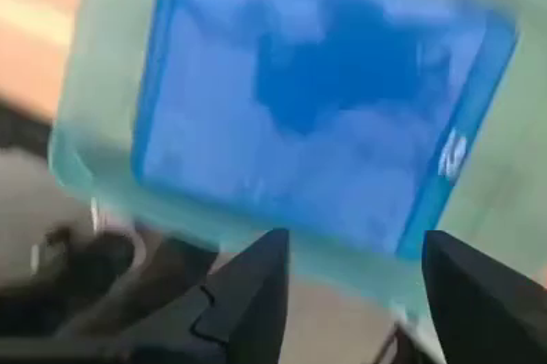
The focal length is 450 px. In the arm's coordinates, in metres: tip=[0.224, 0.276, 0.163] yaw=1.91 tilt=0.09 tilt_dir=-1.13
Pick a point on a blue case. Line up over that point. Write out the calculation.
Blue case: at (321, 77)
Spot straight below the gripper: (359, 106)
Offset right in the picture ≈ -0.020 m
Offset up in the picture ≈ 0.015 m
Picture right, in the arm's axes = (cos(yaw), sin(yaw)) = (cos(1.91), sin(1.91)) = (-0.333, 0.943)
Picture up, in the arm's axes = (-sin(yaw), cos(yaw)) = (-0.943, -0.333)
Move = offset right * picture right + offset up * picture up = -0.020 * (-0.333, 0.943) + 0.015 * (-0.943, -0.333) = (-0.007, -0.024) m
Target = tip + move = (0.224, 0.276) + (-0.007, -0.024) = (0.217, 0.252) m
Distance to move = sqrt((-0.007)^2 + (-0.024)^2) = 0.025 m
Lined up before the move (within 0.02 m)? 0.025 >= 0.02, so no
